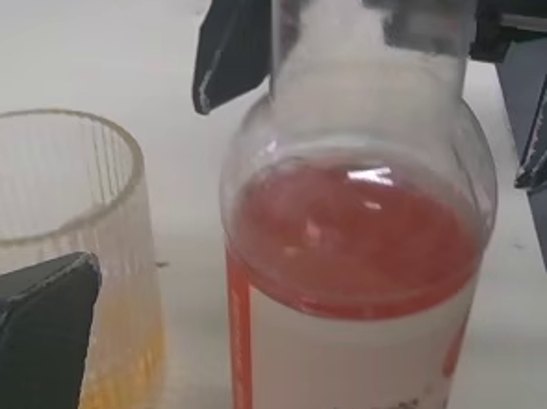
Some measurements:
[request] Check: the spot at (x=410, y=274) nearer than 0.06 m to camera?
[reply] no
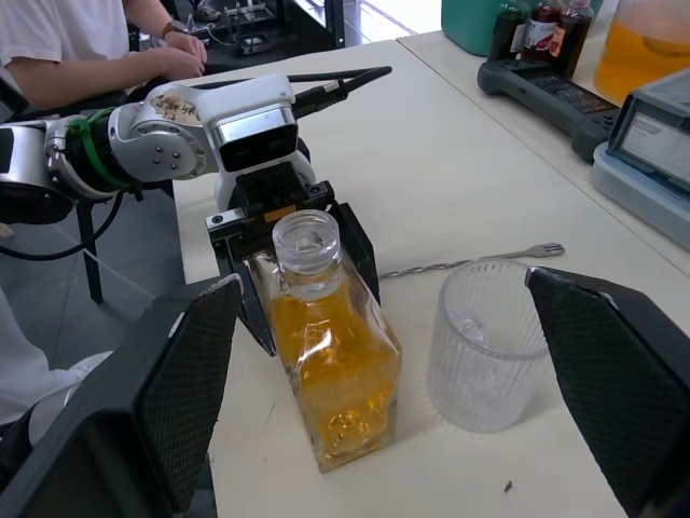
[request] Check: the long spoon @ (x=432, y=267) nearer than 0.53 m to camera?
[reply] yes
